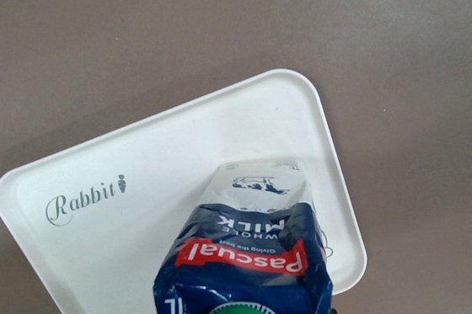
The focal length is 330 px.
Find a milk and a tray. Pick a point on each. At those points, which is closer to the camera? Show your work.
Milk: at (244, 269), depth ~ 12.1 cm
Tray: at (126, 252), depth ~ 31.3 cm
Comparison: 12.1 < 31.3
Closer to the camera: milk
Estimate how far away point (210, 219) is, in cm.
16.0
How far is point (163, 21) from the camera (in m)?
0.265
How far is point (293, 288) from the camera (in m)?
0.113
